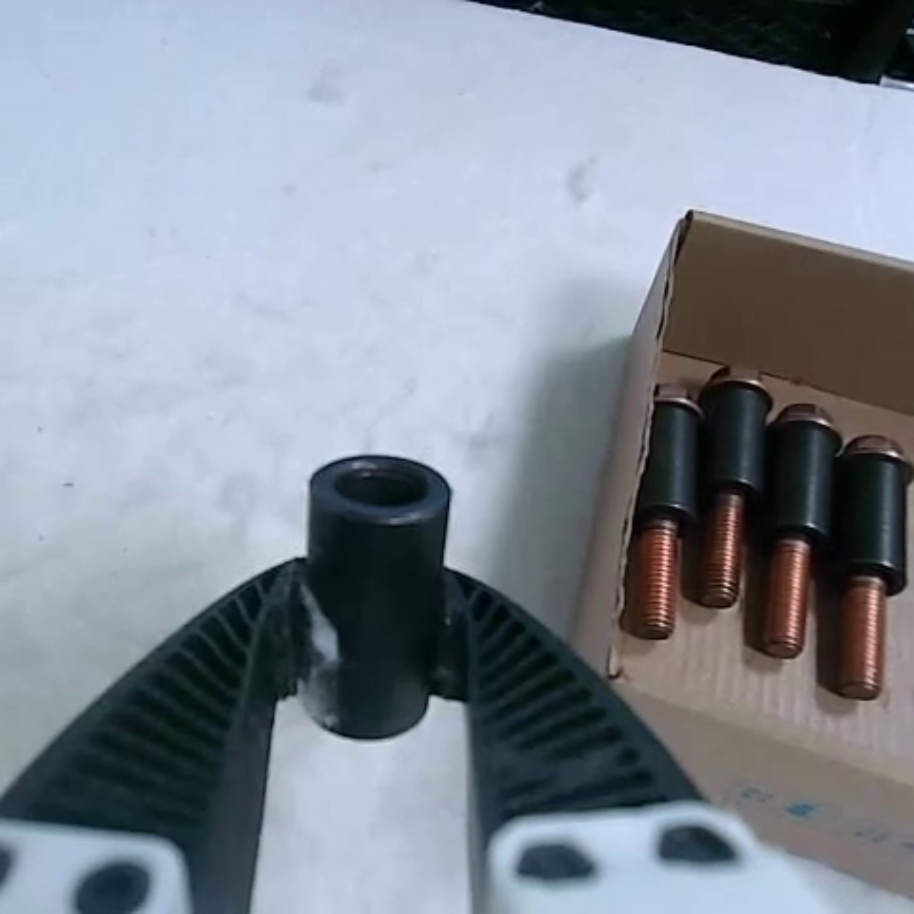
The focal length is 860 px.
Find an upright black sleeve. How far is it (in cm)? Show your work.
Position in the image: (379, 511)
Opposite edges: (368, 740), (379, 456)
Apparent size = √((379 − 368)² + (740 − 456)²) = 284 px
Real size ≈ 4.2 cm
Distance = focal length × real size / apparent size = 860 × 4.2 / 284 = 12.7 cm
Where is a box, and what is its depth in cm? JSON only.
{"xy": [846, 315], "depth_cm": 24.4}
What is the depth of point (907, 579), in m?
0.215
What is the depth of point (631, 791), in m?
0.085
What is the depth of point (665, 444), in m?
0.229
